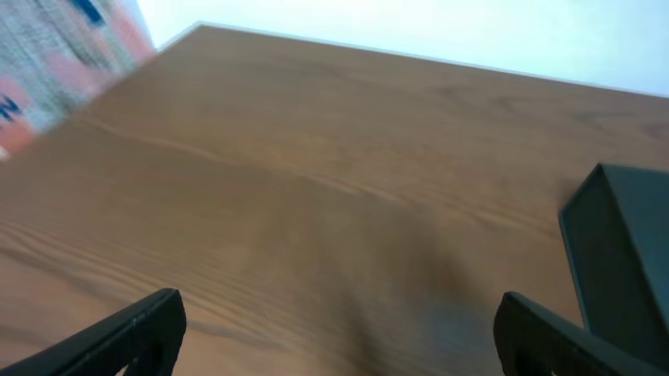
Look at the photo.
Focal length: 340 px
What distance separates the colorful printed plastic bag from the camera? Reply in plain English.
The colorful printed plastic bag sits about 0.685 meters away.
